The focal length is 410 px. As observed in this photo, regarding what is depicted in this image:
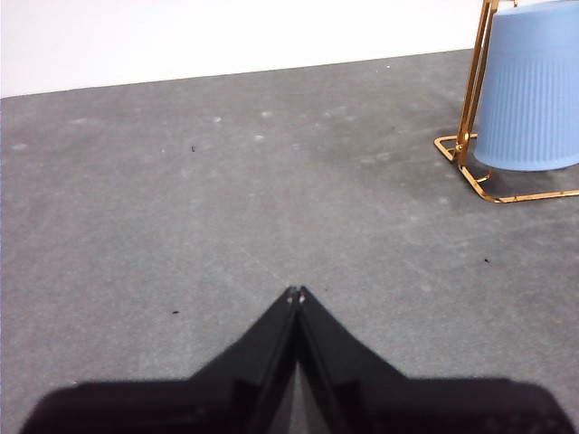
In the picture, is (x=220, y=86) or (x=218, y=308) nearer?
(x=218, y=308)

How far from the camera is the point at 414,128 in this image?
1.577ft

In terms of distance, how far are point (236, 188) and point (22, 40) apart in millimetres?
477

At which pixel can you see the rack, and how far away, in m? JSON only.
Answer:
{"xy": [469, 108], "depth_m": 0.379}

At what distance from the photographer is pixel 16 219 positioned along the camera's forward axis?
1.202 ft

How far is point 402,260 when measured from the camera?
0.985 feet

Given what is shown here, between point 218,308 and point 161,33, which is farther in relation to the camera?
point 161,33

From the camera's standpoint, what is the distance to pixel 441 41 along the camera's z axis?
730 mm

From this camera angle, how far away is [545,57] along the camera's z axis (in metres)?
0.274

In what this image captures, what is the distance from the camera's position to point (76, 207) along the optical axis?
377 millimetres

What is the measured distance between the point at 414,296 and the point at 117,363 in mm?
189

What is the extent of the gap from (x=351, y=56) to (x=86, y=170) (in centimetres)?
48.3

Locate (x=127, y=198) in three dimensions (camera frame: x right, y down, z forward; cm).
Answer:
(-15.9, -1.8, 38.7)

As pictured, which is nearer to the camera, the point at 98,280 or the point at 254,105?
the point at 98,280

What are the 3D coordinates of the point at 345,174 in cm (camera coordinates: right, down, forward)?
(4.8, -4.2, 40.4)

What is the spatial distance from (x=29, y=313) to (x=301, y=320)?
0.251 m

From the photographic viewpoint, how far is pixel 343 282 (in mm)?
286

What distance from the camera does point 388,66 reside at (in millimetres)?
675
